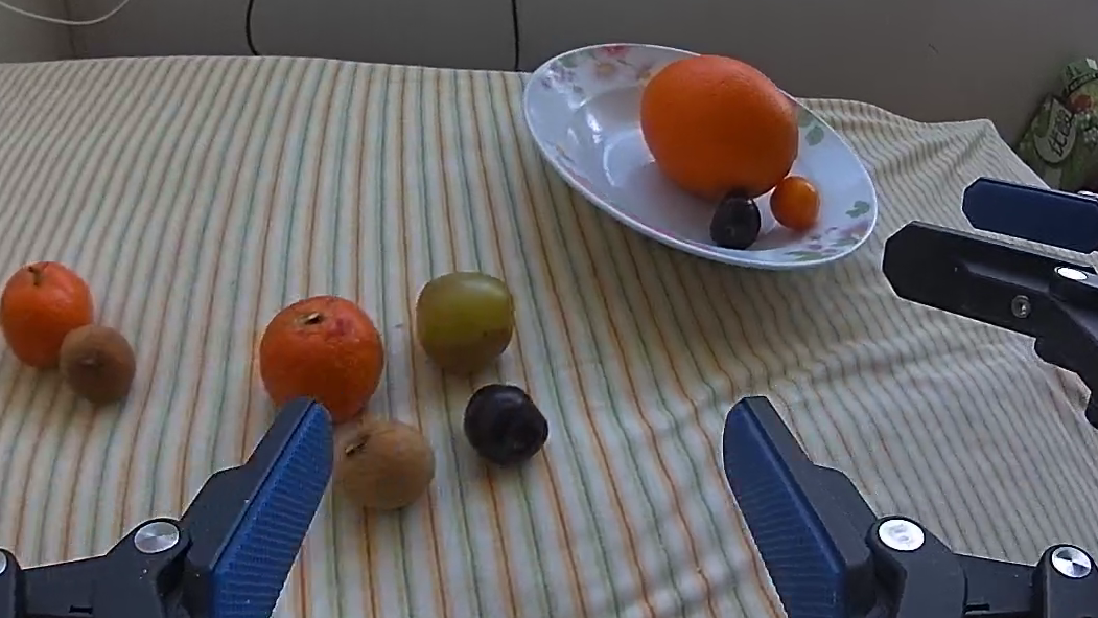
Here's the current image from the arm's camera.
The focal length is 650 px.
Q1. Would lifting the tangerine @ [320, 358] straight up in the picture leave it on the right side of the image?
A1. no

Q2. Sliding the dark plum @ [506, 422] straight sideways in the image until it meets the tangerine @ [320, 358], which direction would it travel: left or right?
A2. left

